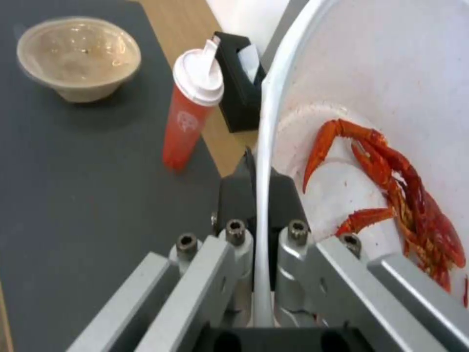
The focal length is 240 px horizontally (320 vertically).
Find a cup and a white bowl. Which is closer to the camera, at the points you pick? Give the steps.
Cup: at (198, 89), depth ≈ 37.7 cm
White bowl: at (82, 56), depth ≈ 50.0 cm
Compare the depths: 37.7 < 50.0
Closer to the camera: cup
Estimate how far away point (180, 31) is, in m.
0.744
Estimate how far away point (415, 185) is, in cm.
19.7
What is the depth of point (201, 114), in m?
0.405
